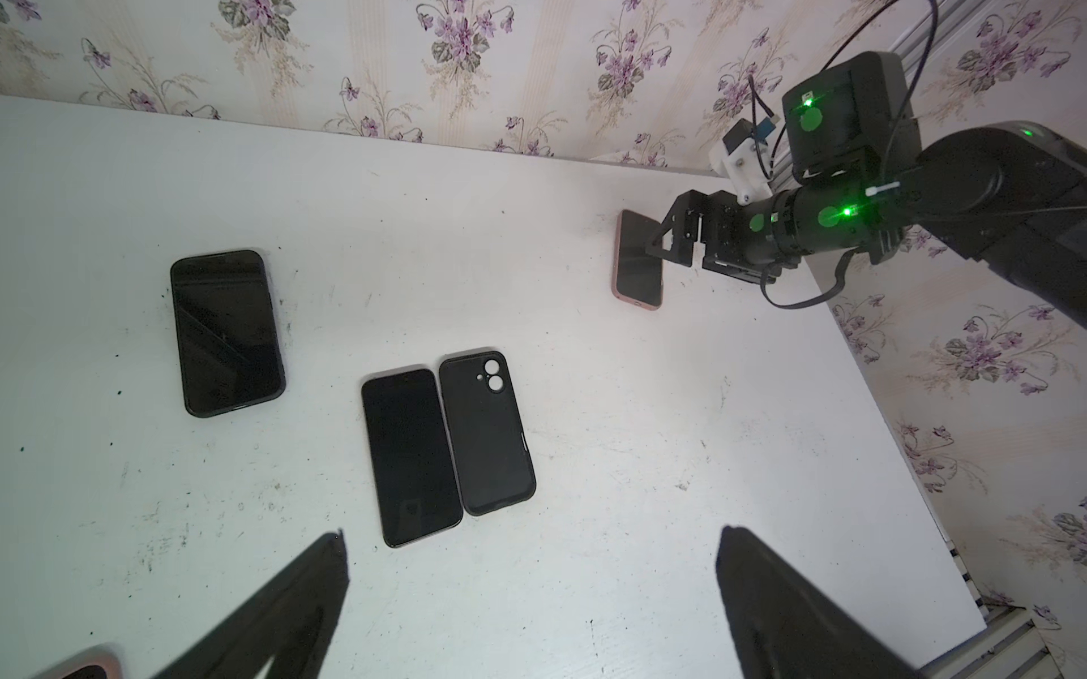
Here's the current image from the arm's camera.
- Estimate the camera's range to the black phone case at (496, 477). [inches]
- 15.0 in.
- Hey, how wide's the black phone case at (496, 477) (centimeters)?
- Looks like 7.4 cm.
